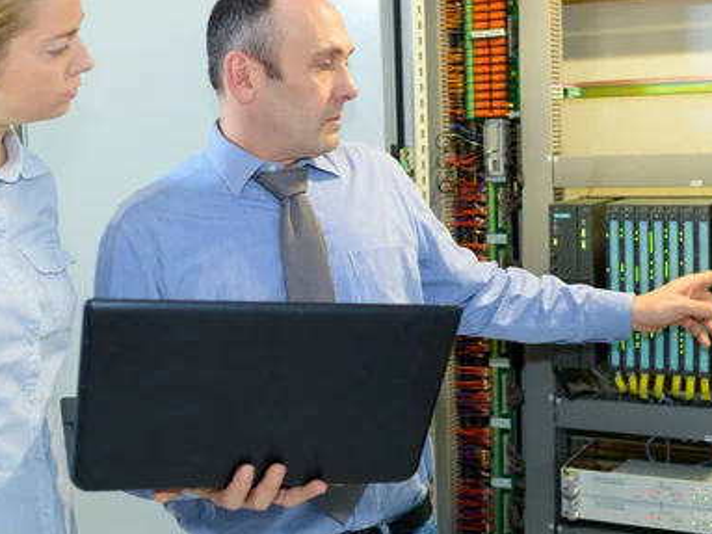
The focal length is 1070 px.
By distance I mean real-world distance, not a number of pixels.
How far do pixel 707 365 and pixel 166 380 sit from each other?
1.43 meters

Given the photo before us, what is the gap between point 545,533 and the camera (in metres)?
2.54

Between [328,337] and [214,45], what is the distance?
0.77 m

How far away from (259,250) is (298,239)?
0.22ft

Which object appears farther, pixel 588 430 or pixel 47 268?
pixel 588 430

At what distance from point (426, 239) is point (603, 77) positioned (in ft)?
3.85

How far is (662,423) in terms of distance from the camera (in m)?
2.37

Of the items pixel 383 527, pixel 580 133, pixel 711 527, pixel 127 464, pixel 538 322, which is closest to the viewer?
pixel 127 464

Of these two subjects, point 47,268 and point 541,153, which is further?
point 541,153

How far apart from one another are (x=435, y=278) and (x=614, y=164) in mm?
731

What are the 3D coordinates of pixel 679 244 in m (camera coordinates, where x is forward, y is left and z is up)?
(2.25, -0.68, 0.05)

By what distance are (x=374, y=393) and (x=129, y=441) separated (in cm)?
29

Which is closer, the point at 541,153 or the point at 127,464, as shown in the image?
the point at 127,464

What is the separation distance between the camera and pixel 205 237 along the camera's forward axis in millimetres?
1657

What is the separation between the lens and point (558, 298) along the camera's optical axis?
6.43 feet

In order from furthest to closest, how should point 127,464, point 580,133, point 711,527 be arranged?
point 580,133 → point 711,527 → point 127,464

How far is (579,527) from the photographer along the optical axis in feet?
8.16

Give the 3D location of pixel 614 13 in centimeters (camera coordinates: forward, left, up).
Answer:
(278, -67, 66)

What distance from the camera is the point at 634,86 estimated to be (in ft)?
8.90

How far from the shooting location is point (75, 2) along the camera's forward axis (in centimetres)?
140

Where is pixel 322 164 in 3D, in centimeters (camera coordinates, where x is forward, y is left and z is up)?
(176, 6, 17)

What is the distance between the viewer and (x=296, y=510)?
1605 millimetres

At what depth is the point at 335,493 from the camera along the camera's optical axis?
156cm
